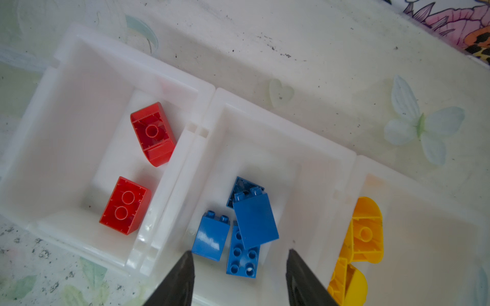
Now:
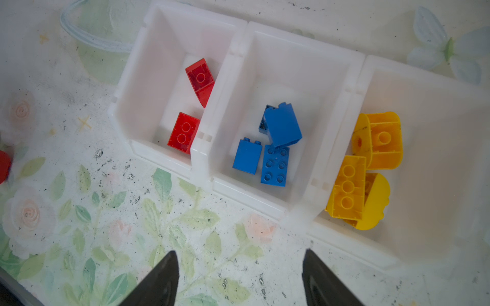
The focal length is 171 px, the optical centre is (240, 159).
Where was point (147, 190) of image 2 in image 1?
[70, 274]
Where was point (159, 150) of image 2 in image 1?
[81, 236]
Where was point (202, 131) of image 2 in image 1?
[144, 241]
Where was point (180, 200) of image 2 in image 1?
[119, 287]
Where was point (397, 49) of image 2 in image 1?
[376, 118]
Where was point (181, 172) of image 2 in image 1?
[116, 265]
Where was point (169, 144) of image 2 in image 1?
[102, 221]
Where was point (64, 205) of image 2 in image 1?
out of view
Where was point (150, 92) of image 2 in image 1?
[71, 151]
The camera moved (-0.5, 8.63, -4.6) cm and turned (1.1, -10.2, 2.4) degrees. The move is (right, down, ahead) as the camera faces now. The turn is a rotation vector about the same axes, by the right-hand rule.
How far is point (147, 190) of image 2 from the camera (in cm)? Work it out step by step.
In image 1: (70, 274)
Lens distortion: small, but non-square pixels can throw off triangulation
Depth by eye ≈ 26.6 cm
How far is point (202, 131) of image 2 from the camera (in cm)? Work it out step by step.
In image 1: (144, 241)
Lens distortion: small, but non-square pixels can throw off triangulation
Depth by eye ≈ 17.7 cm
